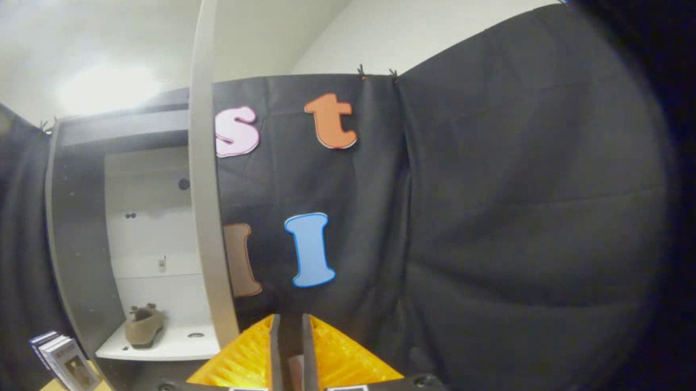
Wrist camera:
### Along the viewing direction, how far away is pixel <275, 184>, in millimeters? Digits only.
858

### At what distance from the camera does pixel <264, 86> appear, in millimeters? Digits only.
873

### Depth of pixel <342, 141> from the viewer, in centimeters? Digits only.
95.2

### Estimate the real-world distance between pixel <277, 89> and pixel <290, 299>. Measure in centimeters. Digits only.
89.2

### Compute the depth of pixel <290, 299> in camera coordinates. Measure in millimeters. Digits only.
850

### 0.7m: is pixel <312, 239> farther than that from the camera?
Yep.

